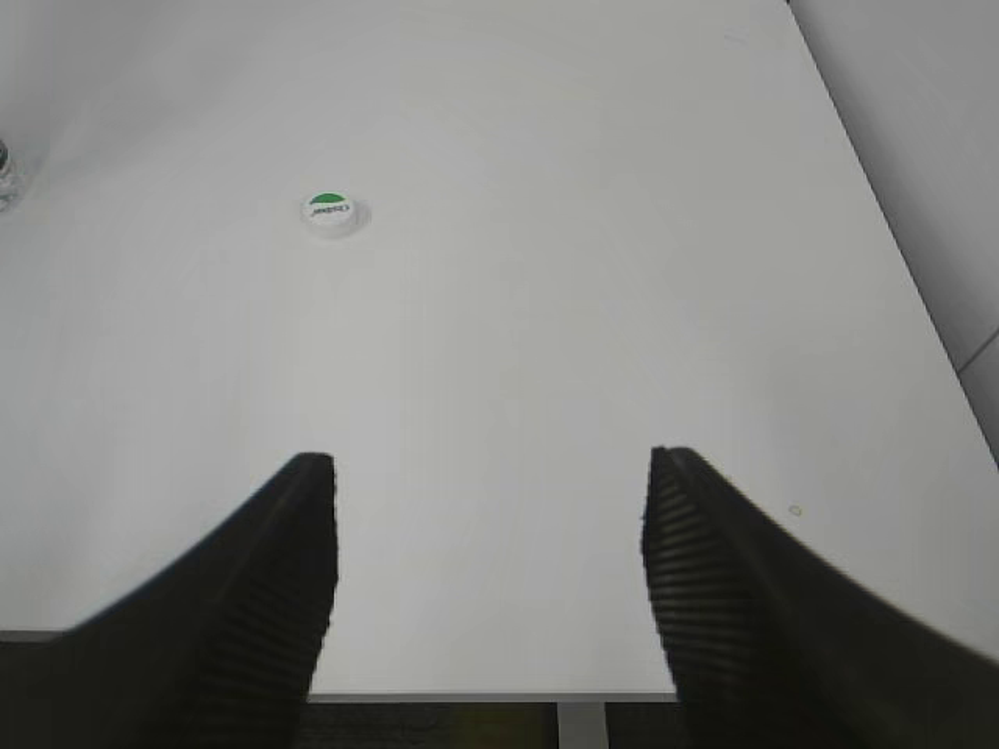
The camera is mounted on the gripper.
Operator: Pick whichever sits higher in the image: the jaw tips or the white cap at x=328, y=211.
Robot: The white cap at x=328, y=211 is higher in the image.
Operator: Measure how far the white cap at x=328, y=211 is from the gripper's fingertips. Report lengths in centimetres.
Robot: Measured at the fingertips, my distance to the white cap at x=328, y=211 is 40.3 centimetres.
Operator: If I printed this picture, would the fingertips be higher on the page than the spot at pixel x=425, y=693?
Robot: Yes.
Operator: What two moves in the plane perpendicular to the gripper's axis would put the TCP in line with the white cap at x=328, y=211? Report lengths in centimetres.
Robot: To center the white cap at x=328, y=211 on the tool axis, the gripper moves 10.0 centimetres left and 5.2 centimetres down.
